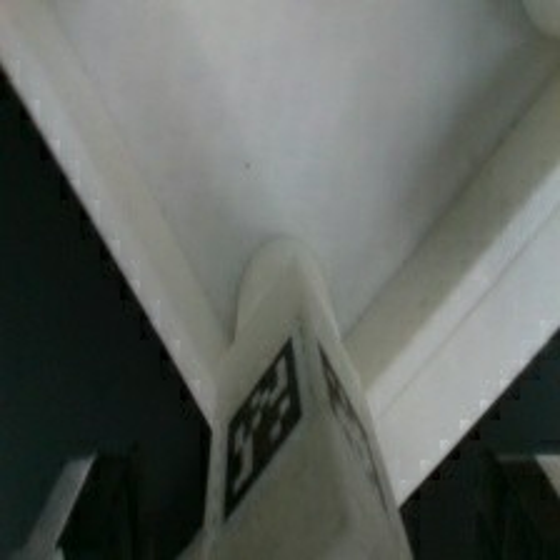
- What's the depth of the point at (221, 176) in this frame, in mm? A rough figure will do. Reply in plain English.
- I'd estimate 135mm.
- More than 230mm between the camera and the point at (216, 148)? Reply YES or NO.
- NO
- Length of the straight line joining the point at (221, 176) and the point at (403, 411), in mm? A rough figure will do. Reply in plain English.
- Estimated: 75mm.
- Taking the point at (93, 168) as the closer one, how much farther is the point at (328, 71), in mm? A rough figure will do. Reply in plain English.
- Roughly 25mm farther from the camera.
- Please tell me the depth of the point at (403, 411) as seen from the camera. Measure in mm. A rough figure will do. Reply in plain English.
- I'd estimate 127mm.
